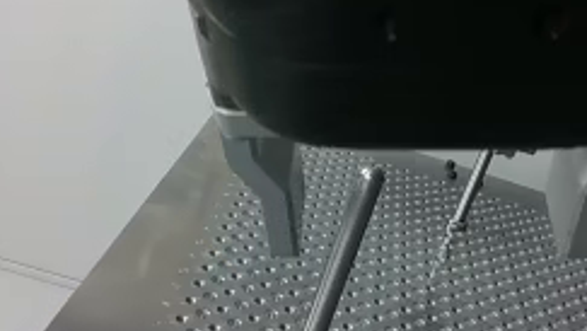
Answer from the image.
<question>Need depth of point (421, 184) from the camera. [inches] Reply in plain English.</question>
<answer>Looks like 28.5 inches.</answer>
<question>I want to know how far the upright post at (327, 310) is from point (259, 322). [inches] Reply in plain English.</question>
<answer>Around 5.0 inches.</answer>
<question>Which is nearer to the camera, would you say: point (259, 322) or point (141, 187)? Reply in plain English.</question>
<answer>Going with point (259, 322).</answer>
